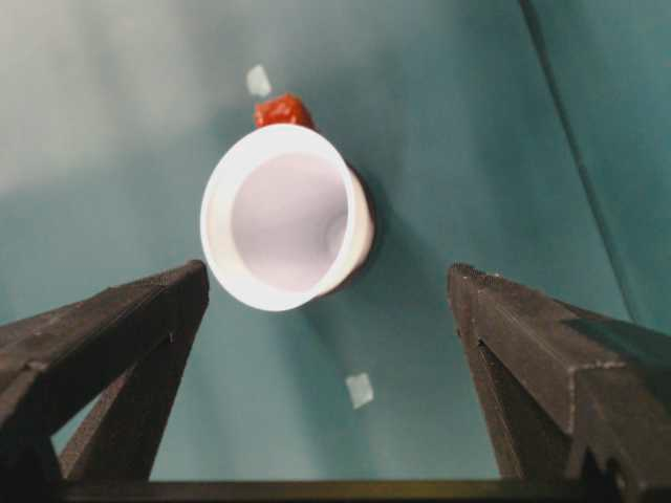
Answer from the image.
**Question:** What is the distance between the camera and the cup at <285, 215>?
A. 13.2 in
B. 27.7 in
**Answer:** A.

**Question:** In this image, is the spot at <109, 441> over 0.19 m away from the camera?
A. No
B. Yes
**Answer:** A.

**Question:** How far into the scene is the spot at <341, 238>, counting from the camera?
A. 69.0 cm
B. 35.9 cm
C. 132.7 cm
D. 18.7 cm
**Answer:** B.

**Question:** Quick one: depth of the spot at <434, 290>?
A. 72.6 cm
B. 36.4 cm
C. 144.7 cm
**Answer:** B.

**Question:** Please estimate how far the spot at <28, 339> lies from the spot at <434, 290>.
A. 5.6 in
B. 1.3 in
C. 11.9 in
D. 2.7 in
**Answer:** C.

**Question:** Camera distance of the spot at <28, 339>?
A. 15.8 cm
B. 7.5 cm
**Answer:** B.

